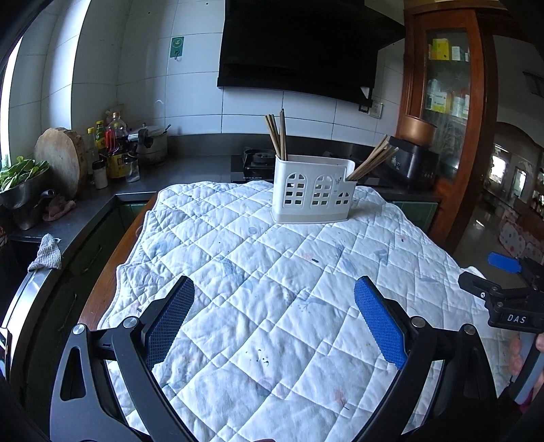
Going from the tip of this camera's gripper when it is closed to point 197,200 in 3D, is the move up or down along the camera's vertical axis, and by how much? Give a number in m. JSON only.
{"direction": "up", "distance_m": 0.088}

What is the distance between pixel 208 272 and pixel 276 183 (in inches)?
9.21

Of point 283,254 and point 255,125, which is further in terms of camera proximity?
point 255,125

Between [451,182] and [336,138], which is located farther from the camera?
[336,138]

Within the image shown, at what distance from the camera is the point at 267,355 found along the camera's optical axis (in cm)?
20.7

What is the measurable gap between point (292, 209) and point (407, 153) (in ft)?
2.777

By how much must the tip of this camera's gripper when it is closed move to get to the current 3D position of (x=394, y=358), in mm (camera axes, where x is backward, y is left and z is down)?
(73, -47, 19)

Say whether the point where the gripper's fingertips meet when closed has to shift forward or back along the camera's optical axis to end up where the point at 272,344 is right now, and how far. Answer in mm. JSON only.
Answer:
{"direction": "forward", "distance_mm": 90}

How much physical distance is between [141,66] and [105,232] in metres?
0.935

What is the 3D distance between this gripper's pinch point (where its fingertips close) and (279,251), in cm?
25.5

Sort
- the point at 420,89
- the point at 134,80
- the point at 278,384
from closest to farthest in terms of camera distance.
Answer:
the point at 278,384
the point at 134,80
the point at 420,89

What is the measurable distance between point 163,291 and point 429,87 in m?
1.661

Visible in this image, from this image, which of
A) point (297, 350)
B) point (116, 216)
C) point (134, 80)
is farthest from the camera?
point (134, 80)

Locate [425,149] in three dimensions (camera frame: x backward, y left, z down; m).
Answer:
(-0.828, -0.775, -0.361)

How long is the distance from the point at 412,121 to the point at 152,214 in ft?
3.929

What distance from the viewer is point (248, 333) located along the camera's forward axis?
0.233 metres

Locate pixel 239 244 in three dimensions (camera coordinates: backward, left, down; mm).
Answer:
(-392, 66, 46)

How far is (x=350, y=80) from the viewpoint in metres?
0.941

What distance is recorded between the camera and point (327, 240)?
42.8cm

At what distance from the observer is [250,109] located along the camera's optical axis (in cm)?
103.0

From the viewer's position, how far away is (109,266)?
297 mm

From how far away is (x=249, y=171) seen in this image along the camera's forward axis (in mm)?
845

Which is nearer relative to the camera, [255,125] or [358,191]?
[358,191]

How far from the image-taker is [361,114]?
1135 mm

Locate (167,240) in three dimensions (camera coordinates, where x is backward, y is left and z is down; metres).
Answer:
(-0.376, 0.211, 0.041)

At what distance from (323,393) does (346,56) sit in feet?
4.398

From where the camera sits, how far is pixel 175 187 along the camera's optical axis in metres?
0.600
